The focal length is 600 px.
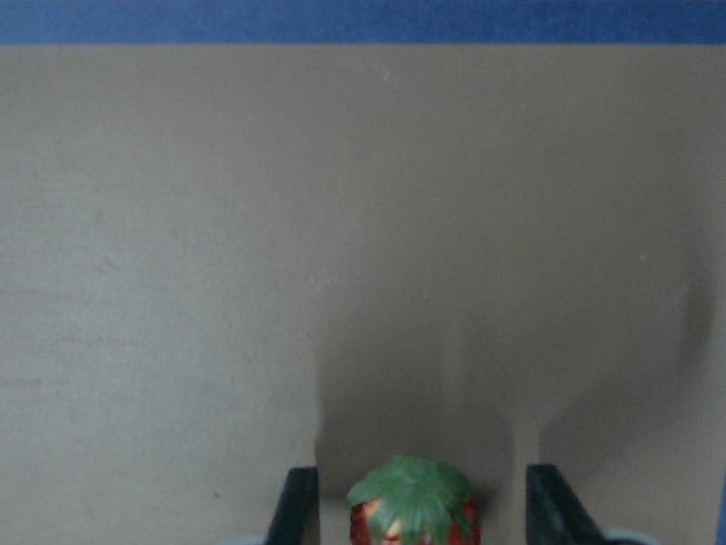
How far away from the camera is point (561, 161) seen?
14.1cm

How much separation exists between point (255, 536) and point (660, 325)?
0.392ft

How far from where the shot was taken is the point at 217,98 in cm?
14.0

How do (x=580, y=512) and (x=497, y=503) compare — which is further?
(x=497, y=503)

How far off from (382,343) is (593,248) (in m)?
0.057

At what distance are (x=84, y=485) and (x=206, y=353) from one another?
0.050 meters

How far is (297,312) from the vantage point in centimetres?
14.9

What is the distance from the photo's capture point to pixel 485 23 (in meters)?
0.136

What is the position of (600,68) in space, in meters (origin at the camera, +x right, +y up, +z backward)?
(0.054, 0.047, -0.137)

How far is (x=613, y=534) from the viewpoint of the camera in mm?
159

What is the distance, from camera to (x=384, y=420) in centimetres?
15.4

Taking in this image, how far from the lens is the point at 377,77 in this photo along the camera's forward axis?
0.454 ft

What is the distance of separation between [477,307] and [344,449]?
0.167ft

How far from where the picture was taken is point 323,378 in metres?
0.152

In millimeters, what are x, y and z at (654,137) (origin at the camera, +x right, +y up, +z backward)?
(68, 32, -139)

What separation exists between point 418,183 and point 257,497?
0.092 metres

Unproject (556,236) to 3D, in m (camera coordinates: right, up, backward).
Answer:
(0.047, 0.009, -0.144)

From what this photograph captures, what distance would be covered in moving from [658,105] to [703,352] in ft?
0.206

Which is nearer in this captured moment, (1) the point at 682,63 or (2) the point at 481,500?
(1) the point at 682,63

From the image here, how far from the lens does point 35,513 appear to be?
0.160m
